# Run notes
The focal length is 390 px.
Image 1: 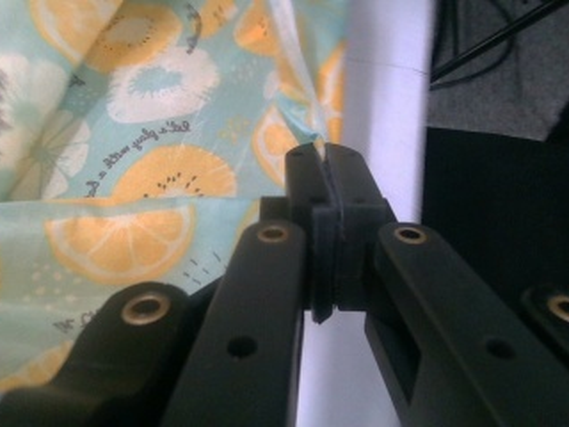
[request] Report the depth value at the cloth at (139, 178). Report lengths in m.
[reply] 0.135 m
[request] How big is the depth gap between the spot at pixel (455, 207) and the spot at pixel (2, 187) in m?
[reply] 0.142 m
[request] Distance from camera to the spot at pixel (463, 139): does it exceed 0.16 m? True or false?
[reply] True
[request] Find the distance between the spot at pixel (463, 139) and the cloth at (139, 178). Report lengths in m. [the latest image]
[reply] 0.263 m
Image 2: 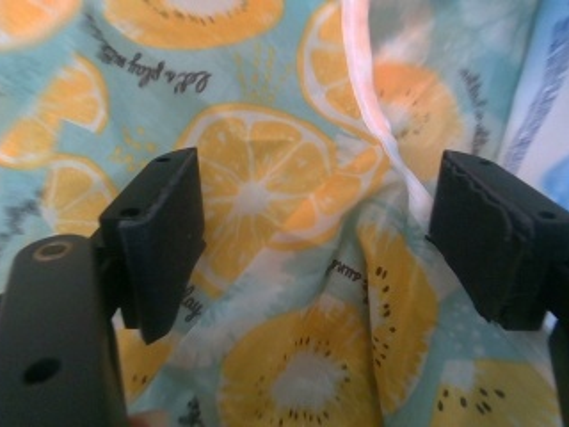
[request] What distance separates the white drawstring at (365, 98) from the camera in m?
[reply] 0.121 m
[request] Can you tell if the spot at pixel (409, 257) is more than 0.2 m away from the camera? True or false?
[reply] False
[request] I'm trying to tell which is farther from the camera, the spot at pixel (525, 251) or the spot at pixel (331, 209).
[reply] The spot at pixel (331, 209)
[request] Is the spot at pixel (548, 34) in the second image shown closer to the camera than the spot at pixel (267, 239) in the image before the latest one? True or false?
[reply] False
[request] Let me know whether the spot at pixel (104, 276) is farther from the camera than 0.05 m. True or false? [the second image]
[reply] True
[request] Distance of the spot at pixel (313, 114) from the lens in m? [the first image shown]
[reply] 0.135 m
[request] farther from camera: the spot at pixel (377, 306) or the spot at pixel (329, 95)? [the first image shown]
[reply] The spot at pixel (329, 95)
